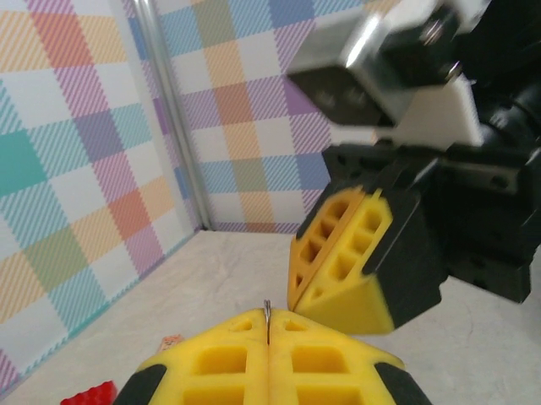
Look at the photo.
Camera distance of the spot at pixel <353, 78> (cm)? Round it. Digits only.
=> 12
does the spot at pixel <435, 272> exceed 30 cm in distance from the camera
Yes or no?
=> No
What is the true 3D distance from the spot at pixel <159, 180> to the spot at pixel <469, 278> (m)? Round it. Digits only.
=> 0.75
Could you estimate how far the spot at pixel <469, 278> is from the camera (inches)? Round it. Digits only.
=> 6
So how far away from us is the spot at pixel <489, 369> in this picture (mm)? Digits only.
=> 365
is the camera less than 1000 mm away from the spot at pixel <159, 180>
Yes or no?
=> Yes
